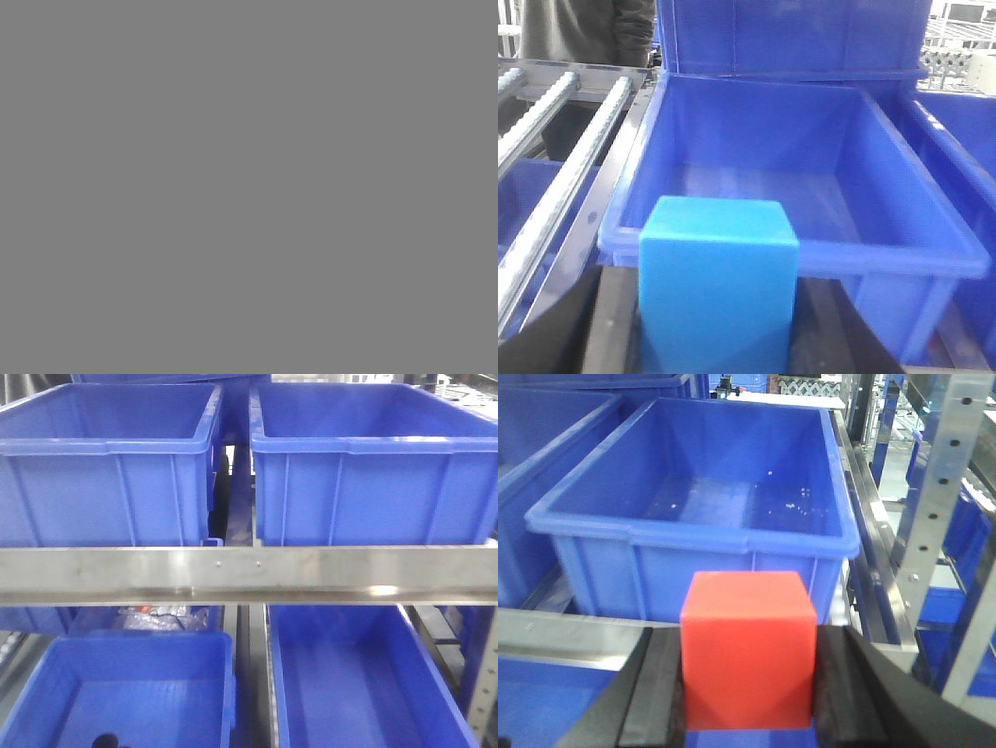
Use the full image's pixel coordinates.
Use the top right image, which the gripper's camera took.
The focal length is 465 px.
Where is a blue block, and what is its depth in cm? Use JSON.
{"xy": [716, 284], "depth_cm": 9.9}
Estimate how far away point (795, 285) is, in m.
0.105
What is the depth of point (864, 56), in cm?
79.7
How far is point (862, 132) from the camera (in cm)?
74.3
